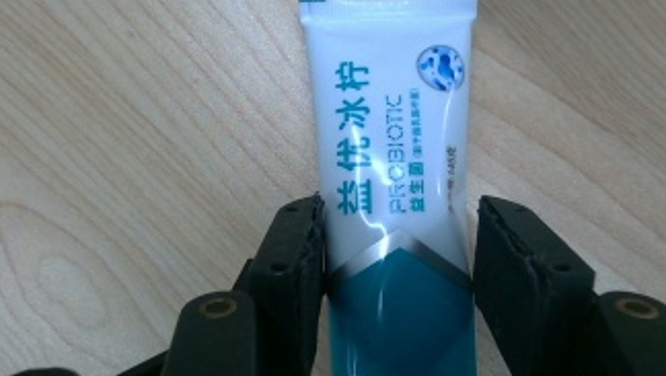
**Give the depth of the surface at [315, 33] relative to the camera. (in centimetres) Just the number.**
11.4

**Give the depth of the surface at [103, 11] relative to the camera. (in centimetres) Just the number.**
13.2

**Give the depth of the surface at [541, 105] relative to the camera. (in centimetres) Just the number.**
11.8

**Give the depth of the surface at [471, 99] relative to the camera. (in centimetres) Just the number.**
12.0

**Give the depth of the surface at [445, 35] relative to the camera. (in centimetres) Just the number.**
10.8

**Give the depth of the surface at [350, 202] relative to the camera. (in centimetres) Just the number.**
8.8

